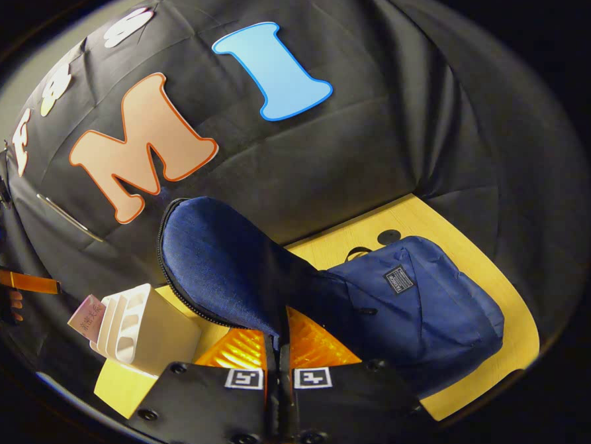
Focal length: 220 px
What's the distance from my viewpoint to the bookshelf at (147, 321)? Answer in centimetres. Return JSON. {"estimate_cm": 27.2}
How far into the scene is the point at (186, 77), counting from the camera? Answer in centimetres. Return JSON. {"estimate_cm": 27.6}
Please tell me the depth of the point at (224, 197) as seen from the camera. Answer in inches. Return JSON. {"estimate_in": 16.7}
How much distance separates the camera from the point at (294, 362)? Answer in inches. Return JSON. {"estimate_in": 3.0}
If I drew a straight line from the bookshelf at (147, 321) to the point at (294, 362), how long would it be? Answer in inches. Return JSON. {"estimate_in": 13.9}
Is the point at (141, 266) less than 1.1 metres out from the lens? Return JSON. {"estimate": true}
